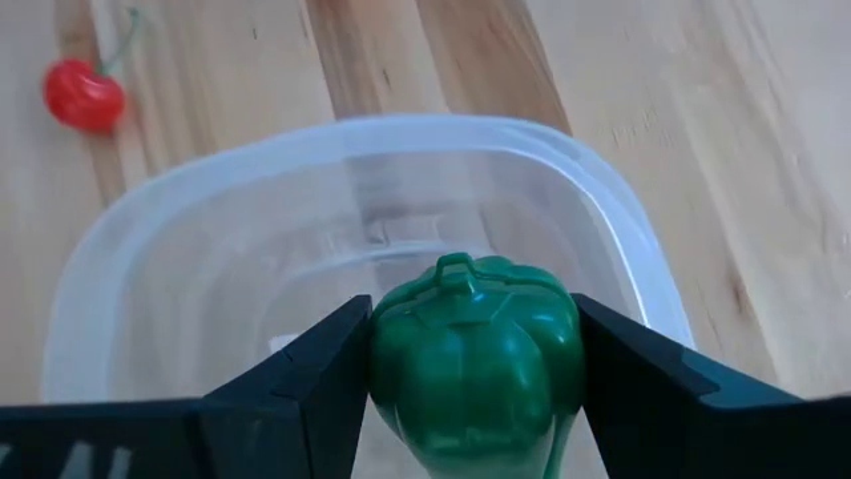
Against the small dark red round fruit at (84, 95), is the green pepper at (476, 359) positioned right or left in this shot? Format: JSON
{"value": "right"}

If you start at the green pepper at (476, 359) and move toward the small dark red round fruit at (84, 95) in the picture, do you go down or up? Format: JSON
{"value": "up"}

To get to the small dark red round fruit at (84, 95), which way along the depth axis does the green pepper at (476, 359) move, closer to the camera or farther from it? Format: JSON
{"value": "farther"}

